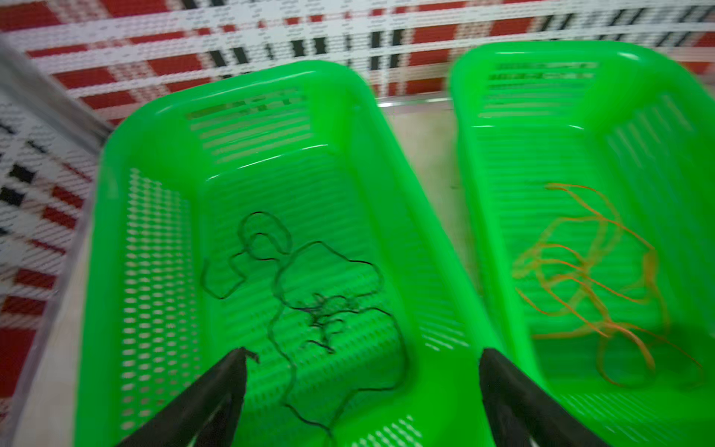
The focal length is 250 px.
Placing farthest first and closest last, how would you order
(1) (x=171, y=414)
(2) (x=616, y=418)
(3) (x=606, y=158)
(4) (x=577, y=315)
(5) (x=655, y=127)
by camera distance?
(3) (x=606, y=158), (5) (x=655, y=127), (4) (x=577, y=315), (2) (x=616, y=418), (1) (x=171, y=414)

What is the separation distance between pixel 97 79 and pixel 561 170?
636 mm

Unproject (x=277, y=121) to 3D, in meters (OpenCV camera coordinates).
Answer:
(-0.105, -0.116, 0.314)

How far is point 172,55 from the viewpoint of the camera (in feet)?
1.084

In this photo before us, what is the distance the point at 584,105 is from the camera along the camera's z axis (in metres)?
0.345

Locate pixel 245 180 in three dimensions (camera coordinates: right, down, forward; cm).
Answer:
(-15.2, -5.0, 33.0)

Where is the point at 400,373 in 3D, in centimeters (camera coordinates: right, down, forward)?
(3.8, 13.8, 24.2)

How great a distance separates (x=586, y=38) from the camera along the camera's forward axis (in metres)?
0.401

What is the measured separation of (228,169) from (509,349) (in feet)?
1.153

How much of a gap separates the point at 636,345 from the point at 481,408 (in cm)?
21.5

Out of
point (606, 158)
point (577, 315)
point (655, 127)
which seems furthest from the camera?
point (606, 158)

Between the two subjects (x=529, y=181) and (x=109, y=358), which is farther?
(x=529, y=181)

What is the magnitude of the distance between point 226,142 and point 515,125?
1.300ft

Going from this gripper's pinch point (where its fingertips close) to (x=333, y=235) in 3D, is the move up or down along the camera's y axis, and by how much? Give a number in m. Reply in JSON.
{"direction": "up", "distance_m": 0.034}

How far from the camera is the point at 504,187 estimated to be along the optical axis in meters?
0.328

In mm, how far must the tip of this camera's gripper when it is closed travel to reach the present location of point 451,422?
147

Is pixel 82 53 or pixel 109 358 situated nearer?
pixel 109 358

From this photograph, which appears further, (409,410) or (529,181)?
(529,181)

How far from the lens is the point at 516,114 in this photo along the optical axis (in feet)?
1.169

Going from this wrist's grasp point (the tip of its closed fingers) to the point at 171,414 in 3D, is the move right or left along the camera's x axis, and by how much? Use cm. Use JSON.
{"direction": "left", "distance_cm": 5.1}

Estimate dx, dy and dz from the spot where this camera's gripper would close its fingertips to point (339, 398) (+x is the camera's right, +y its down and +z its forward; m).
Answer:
(-0.020, 0.106, 0.141)

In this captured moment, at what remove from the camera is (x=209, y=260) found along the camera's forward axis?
0.287m

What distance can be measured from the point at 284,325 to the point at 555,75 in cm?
43.1

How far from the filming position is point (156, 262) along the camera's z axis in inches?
9.20

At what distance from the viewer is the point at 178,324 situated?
0.764 feet

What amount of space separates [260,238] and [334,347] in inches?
5.68

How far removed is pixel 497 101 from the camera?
34.2 centimetres
